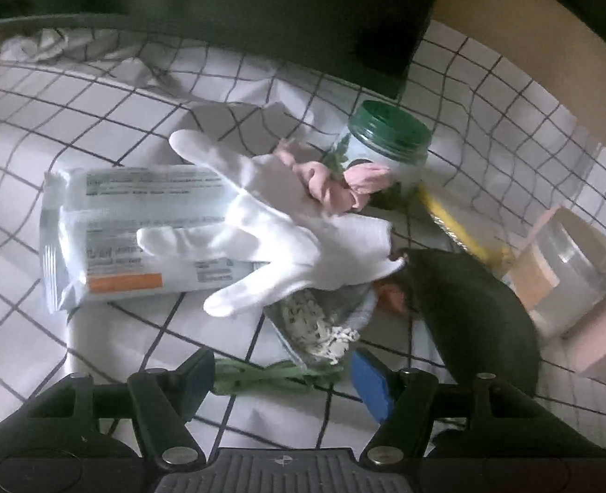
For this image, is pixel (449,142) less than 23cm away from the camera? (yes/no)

No

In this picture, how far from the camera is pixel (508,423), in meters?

0.061m

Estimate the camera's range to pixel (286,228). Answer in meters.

0.192m

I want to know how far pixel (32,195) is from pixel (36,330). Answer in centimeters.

10.4cm

